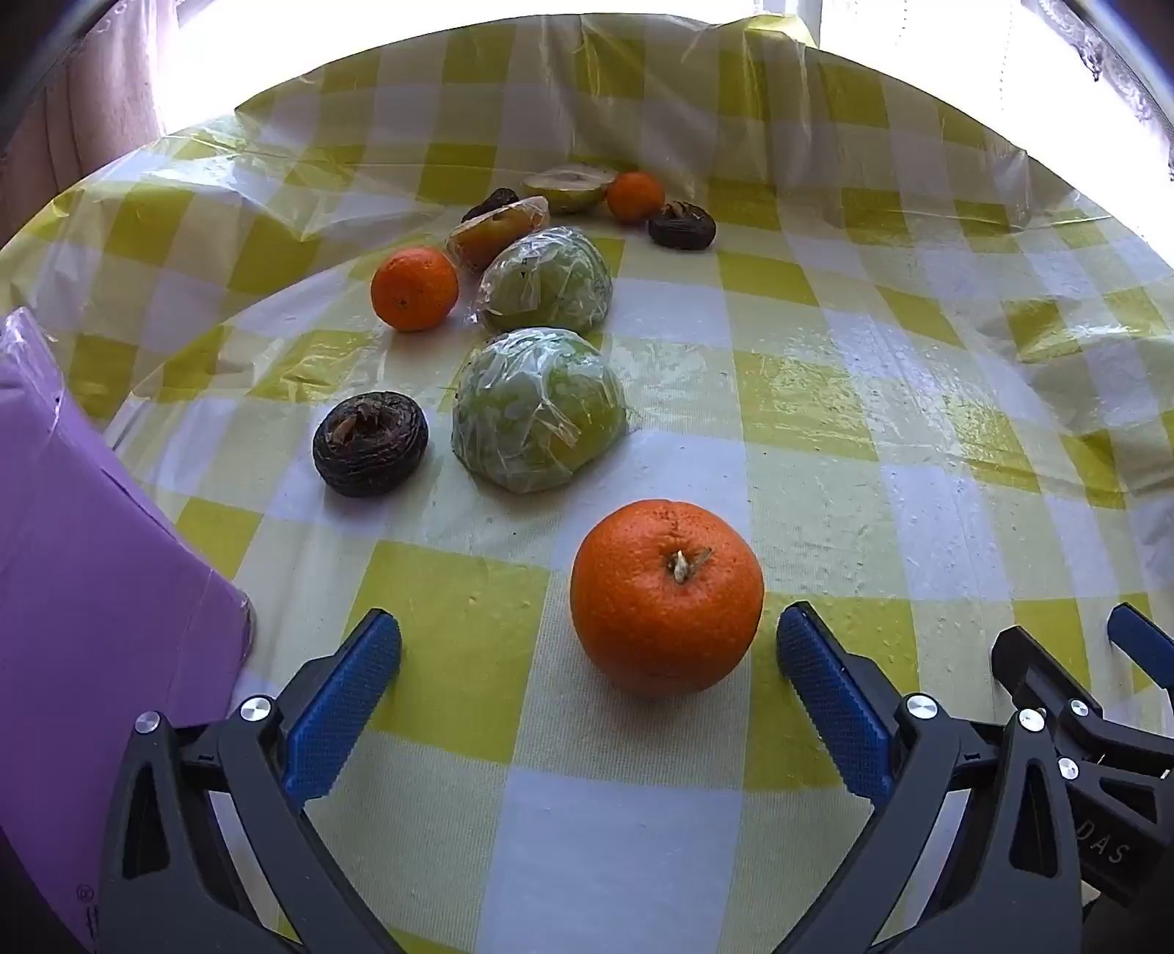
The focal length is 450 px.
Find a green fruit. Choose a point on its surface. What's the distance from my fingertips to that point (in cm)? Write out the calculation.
Where the fingertips would meet: pixel (589, 605), depth ≈ 13.1 cm
Green fruit: pixel (540, 402), depth ≈ 12.6 cm
Forward = object depth - fingertip depth = 12.6 - 13.1 = -0.5 cm
Right of the fingertips ≈ -1.4 cm
Down from the fingertips ≈ -5.9 cm
Total distance = sqrt(forward^2 + right^2 + down^2) = sqrt((-0.5)^2 + (-1.4)^2 + (-5.9)^2) = 6.1 cm
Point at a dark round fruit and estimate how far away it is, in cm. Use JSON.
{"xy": [373, 439], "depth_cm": 13.2}
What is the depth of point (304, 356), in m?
0.19
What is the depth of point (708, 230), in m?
0.24
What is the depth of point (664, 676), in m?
0.09
